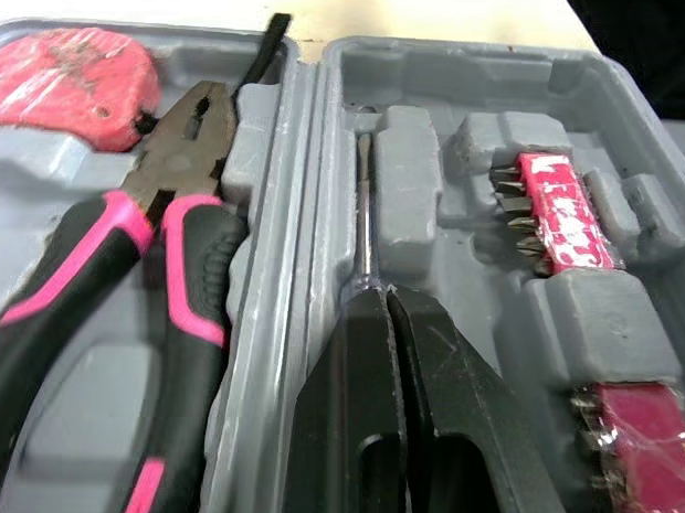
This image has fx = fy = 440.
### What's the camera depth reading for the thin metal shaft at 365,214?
0.125 metres.

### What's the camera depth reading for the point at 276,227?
0.113 metres.

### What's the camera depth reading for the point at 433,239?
0.118 metres.

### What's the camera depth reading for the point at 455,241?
0.131 metres.

